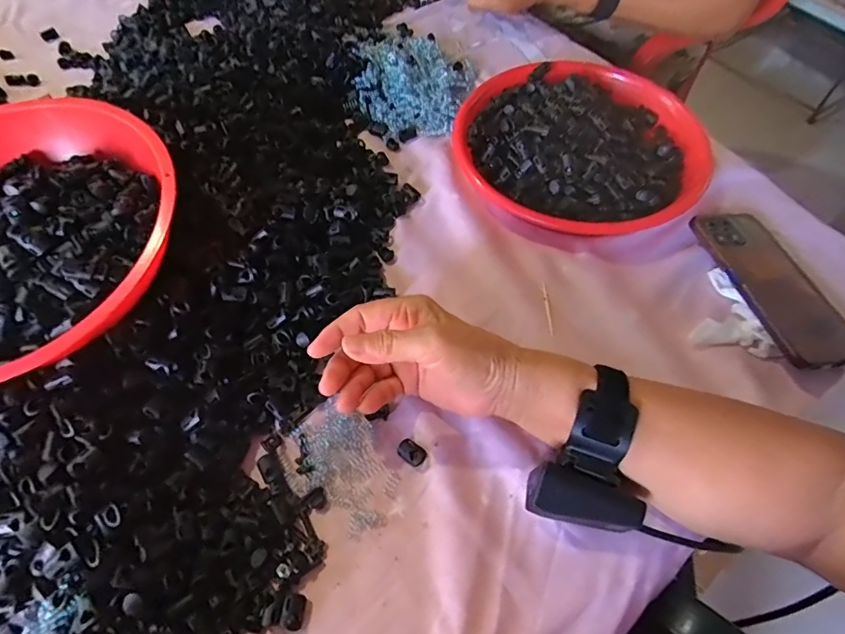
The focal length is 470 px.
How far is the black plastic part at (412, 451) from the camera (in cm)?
34.8
